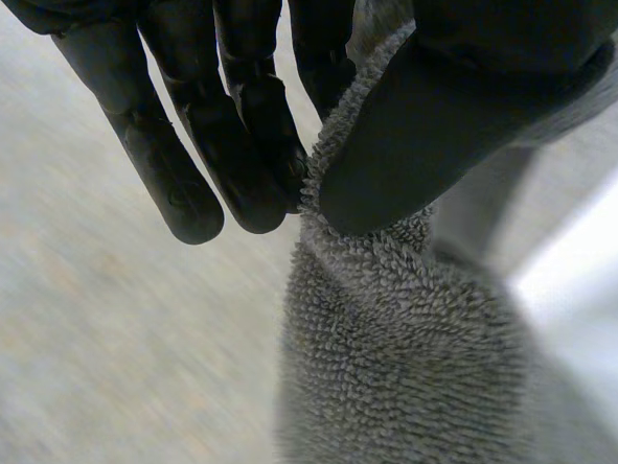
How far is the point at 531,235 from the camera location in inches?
26.74

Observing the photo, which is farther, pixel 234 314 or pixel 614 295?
pixel 234 314

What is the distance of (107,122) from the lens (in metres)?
0.562

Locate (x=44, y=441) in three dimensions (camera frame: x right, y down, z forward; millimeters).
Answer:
(-331, 262, 503)

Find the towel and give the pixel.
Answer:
(410, 380)

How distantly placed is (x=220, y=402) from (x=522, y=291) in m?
0.470

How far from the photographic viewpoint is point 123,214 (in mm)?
553

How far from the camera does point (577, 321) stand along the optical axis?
0.466 metres

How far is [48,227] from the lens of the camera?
532 mm

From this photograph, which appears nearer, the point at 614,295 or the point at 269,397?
the point at 614,295

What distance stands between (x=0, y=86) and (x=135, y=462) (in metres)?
0.526

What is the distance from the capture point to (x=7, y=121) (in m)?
0.536

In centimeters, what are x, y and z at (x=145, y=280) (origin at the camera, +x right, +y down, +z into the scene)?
(-21.9, 6.5, 54.8)

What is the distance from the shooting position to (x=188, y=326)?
552mm

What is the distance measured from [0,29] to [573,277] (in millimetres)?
838

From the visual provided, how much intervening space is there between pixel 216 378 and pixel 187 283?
0.135 m

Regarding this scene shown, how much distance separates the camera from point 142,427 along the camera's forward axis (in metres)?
0.526
